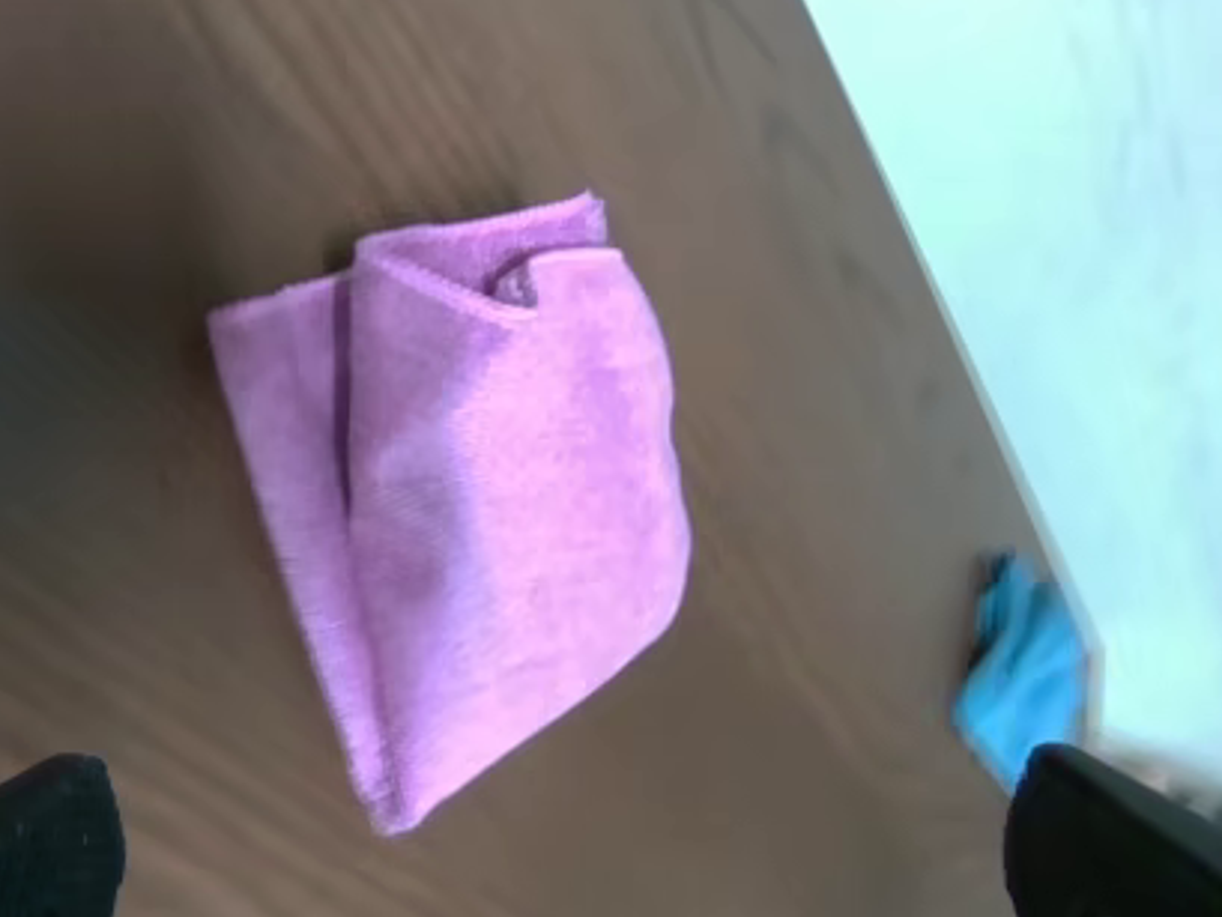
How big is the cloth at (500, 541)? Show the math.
Actual span: about 14.3 cm
Edges: (395, 231), (560, 715)
Span in the image = sqrt((560 - 395)^2 + (715 - 231)^2) = 511 px
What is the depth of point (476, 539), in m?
0.251
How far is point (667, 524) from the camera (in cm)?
30.2
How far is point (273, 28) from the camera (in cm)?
25.3
